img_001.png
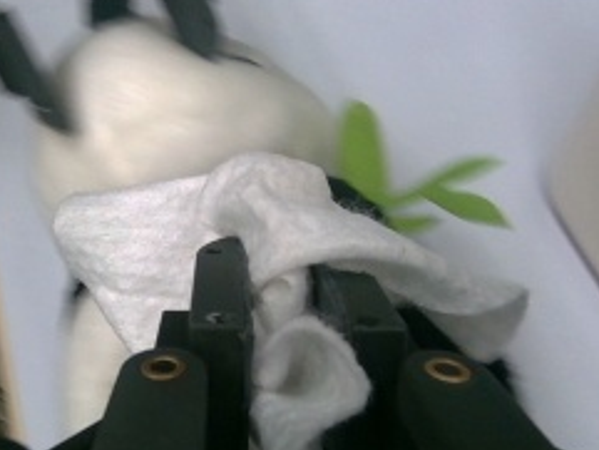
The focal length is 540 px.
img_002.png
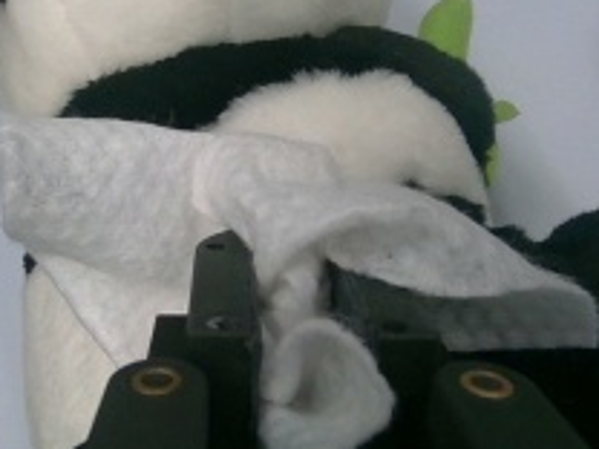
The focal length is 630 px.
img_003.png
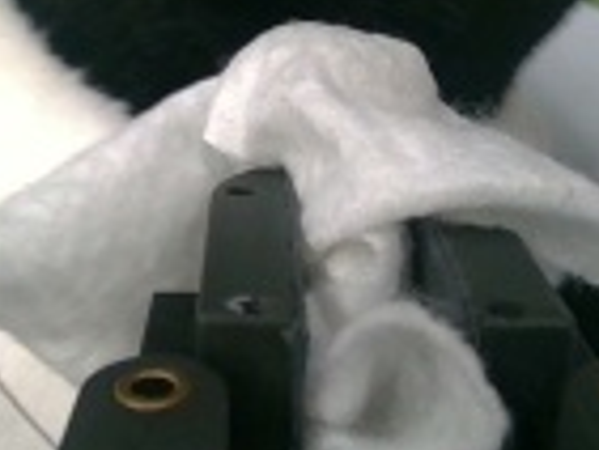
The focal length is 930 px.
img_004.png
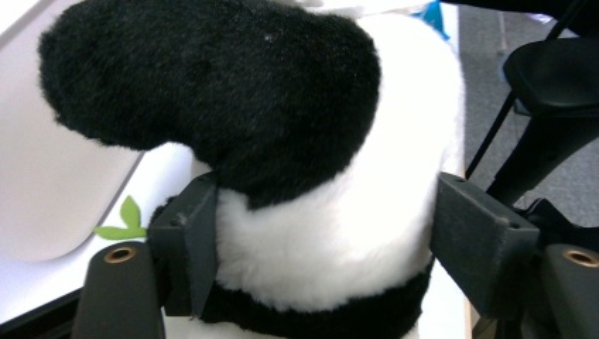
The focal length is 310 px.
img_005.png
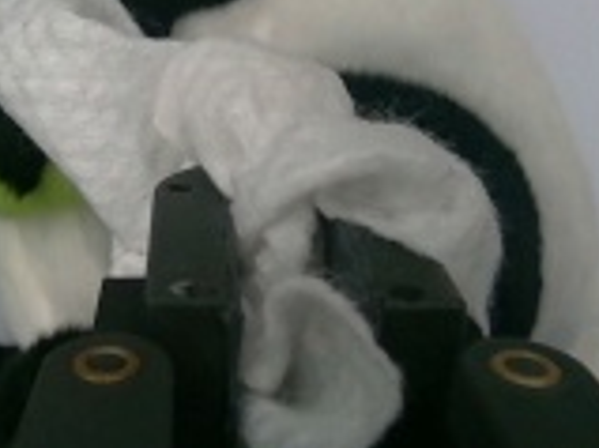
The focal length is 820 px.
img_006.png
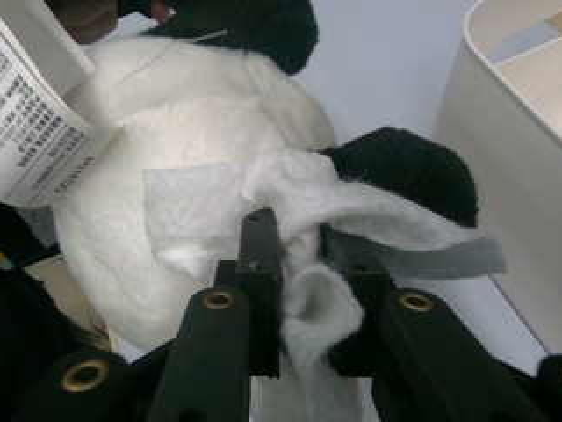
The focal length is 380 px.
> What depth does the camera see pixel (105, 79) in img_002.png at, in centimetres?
15.1 centimeters
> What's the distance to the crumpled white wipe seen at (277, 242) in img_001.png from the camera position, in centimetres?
10.0 centimeters
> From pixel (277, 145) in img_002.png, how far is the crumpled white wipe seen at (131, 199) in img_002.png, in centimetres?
2.9 centimeters
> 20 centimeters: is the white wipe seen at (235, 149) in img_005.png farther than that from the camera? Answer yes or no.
no
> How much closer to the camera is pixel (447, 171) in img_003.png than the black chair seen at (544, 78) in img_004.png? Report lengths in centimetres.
20.5 centimeters
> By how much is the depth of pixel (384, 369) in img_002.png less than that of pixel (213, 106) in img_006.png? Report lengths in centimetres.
6.8 centimeters
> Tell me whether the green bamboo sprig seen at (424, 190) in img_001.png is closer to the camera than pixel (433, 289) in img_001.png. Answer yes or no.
no
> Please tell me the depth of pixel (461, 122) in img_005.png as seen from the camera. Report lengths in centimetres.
14.9 centimeters
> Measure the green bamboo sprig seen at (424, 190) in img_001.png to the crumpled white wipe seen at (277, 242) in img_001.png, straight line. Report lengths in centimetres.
21.1 centimeters
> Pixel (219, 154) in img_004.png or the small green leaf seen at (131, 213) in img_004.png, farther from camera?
the small green leaf seen at (131, 213) in img_004.png
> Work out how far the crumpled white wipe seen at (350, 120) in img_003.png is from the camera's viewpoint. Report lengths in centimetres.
10.5 centimeters
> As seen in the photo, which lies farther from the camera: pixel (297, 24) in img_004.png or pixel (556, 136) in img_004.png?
pixel (556, 136) in img_004.png
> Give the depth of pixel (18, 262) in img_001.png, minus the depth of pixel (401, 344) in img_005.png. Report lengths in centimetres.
20.8 centimeters
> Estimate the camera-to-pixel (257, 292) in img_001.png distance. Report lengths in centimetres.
9.6 centimeters
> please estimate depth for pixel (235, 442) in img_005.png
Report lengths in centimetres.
8.2 centimeters
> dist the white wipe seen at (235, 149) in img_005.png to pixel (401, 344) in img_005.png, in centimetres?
3.7 centimeters
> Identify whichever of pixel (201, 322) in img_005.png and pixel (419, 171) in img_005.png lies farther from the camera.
pixel (419, 171) in img_005.png
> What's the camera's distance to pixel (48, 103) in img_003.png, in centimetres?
14.7 centimeters
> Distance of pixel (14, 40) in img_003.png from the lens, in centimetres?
14.9 centimeters
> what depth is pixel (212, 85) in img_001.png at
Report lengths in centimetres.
17.0 centimeters
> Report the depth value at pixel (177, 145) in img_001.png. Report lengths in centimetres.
16.4 centimeters
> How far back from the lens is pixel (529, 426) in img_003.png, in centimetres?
7.9 centimeters
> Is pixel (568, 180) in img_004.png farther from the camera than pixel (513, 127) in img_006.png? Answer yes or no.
yes
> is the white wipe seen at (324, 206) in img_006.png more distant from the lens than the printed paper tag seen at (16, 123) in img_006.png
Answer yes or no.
no
